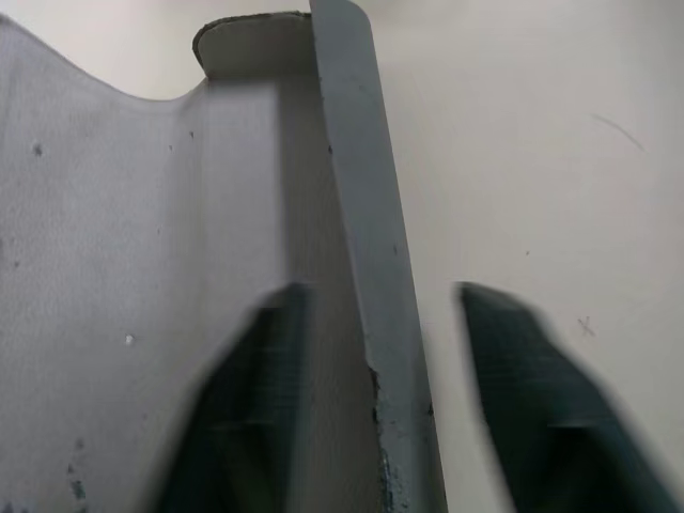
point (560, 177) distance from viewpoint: 0.13 metres
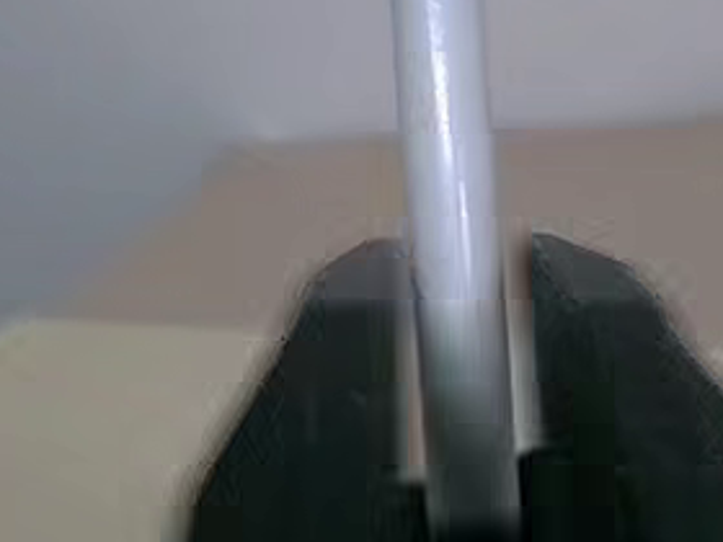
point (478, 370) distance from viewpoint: 0.08 metres
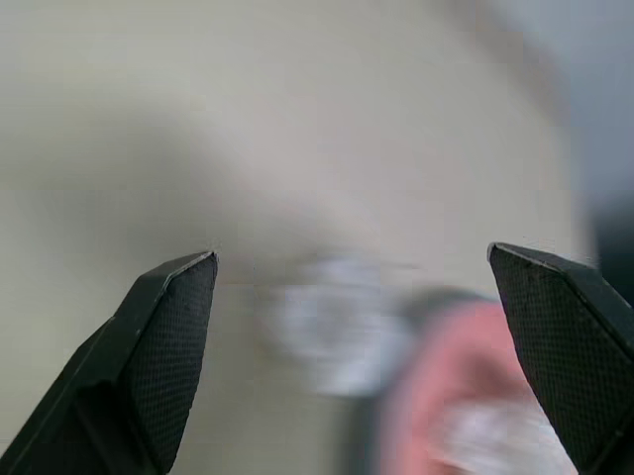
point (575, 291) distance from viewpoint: 0.07 metres
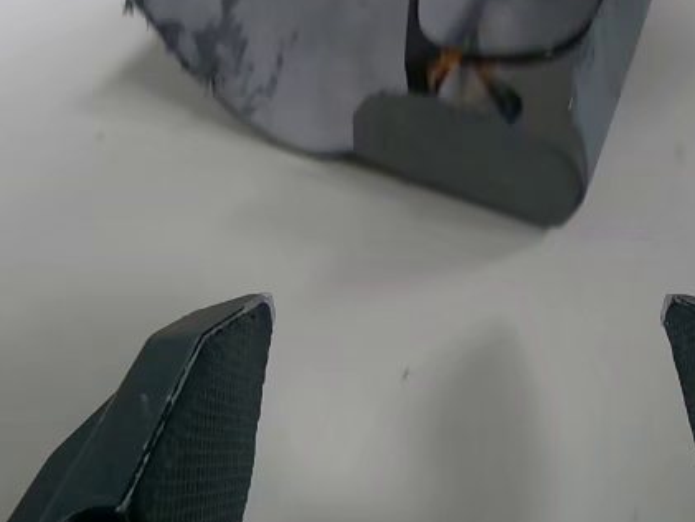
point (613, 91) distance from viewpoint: 0.15 metres
